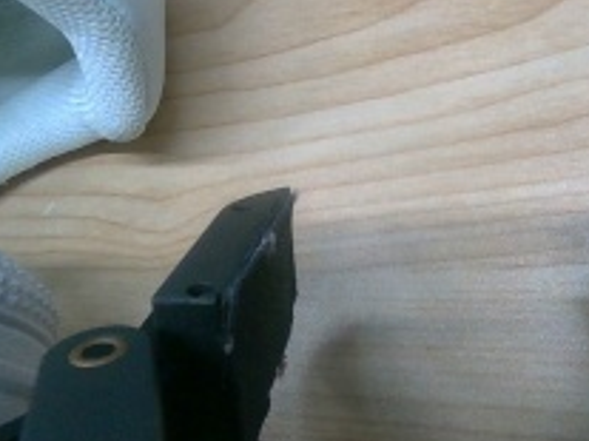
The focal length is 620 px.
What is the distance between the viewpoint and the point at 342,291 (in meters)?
0.118

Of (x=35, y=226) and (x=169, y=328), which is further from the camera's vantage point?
(x=35, y=226)

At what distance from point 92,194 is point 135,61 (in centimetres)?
4.3

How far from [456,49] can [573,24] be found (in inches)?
1.09

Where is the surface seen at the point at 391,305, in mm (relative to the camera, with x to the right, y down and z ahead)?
(18, 16, 113)

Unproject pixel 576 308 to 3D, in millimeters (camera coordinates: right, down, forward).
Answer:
(49, 16, 102)

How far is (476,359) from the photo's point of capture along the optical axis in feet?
0.339

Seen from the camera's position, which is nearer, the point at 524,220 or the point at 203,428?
the point at 203,428

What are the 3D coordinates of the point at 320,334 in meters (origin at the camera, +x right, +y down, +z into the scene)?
(0.005, 0.021, 0.115)

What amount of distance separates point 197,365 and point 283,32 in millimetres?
110

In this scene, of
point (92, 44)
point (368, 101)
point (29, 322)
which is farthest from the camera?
point (368, 101)

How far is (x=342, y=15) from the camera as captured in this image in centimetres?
15.7

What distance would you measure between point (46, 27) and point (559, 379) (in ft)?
0.481

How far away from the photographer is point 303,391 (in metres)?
0.110

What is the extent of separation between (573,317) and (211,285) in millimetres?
65

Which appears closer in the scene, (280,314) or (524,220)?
(280,314)

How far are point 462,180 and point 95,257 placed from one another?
0.079 metres

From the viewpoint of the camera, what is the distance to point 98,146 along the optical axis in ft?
0.511

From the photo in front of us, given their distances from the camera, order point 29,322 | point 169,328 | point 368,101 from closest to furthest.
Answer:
point 169,328
point 29,322
point 368,101

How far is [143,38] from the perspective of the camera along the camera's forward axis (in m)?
0.116

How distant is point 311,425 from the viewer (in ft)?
0.349

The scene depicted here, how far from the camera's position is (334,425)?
10.5 centimetres

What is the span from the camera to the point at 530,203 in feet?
0.378
